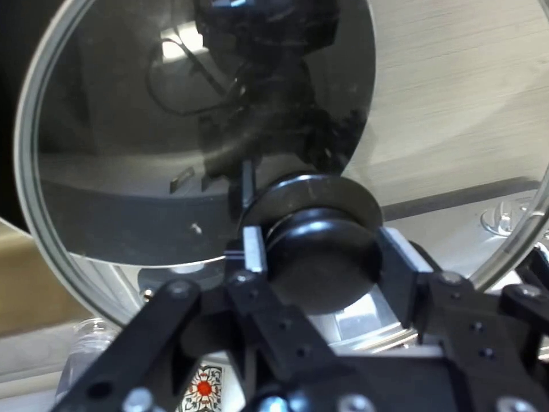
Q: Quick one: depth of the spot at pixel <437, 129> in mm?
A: approx. 392 mm
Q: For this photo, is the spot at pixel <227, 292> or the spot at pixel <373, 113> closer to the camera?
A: the spot at pixel <227, 292>
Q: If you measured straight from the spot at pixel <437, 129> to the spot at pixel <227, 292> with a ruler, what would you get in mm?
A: approx. 328 mm
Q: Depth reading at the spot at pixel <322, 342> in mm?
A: approx. 93 mm
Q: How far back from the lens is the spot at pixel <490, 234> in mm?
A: approx. 390 mm
